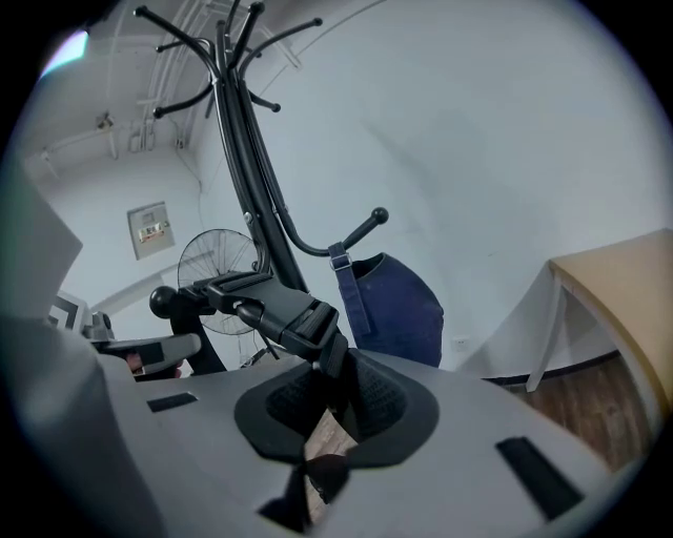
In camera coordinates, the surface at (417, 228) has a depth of 23.3 inches.
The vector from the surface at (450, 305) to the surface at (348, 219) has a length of 24.1 inches.
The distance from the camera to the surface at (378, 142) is 21.3 inches.
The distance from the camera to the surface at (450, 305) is 24.3 inches.
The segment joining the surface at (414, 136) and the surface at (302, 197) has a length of 24.2 inches.
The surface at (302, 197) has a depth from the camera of 32.4 inches.
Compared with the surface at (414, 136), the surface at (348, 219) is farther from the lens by 10.4 inches.
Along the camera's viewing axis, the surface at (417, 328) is 6.1 inches out.
